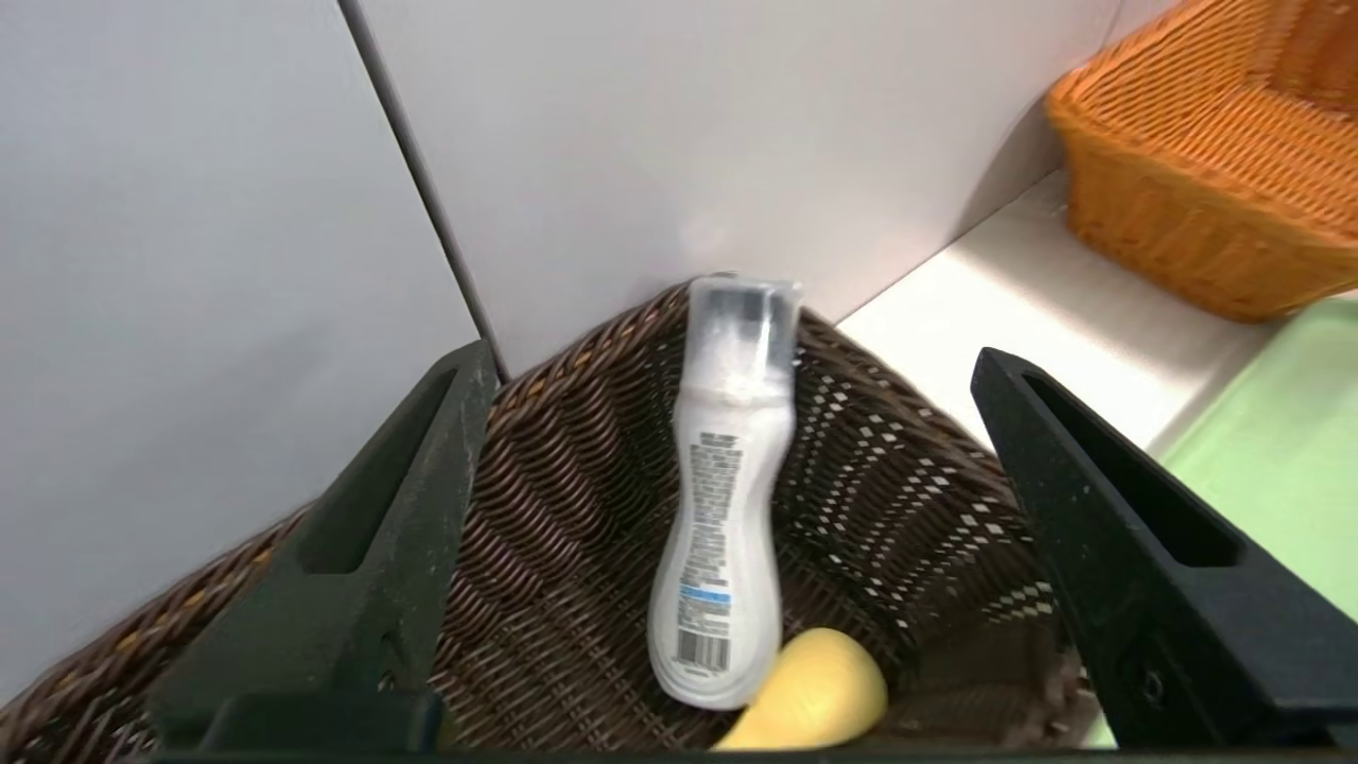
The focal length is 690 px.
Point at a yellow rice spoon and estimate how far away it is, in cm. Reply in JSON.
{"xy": [821, 690], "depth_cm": 26.4}
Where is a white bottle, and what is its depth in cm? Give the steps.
Position in the image: (723, 531)
Opposite edges: (707, 709), (747, 279)
Size in the image = √((747 - 707)² + (709 - 279)²) = 432 px
Actual size ≈ 15.5 cm
Distance = focal length × actual size / size in the image = 690 × 15.5 / 432 = 24.8 cm
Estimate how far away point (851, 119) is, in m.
0.301
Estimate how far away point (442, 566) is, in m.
0.094
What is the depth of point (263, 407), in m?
0.208
